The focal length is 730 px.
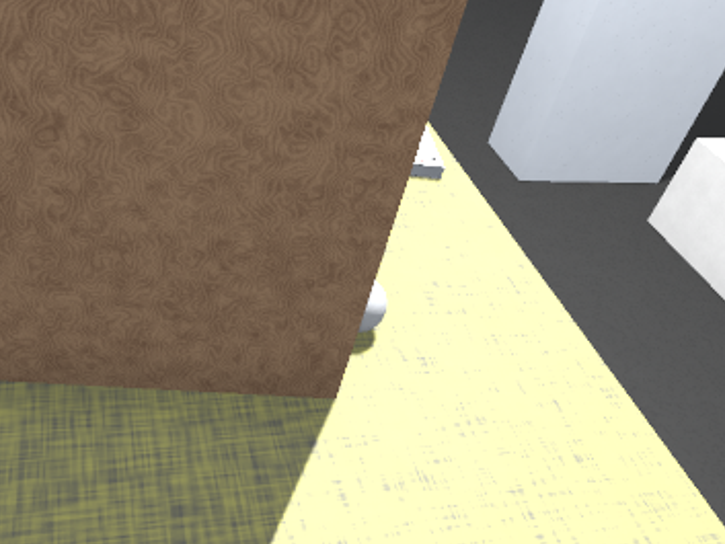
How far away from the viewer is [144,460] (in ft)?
1.400

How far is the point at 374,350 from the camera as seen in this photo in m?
0.547

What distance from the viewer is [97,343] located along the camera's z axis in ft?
1.424

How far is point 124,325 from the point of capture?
16.83 inches

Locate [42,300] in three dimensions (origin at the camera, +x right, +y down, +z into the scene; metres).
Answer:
(-0.185, 0.017, 0.405)

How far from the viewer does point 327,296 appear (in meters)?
0.437

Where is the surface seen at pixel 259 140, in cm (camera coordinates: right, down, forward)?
(-5.2, -6.6, 36.0)

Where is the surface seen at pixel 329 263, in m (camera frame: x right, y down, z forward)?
(-0.020, -0.005, 0.421)

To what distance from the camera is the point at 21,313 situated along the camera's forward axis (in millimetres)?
409

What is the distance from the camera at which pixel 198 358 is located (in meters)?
0.455

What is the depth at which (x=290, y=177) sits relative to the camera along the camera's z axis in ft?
1.239

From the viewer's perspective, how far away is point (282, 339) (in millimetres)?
456
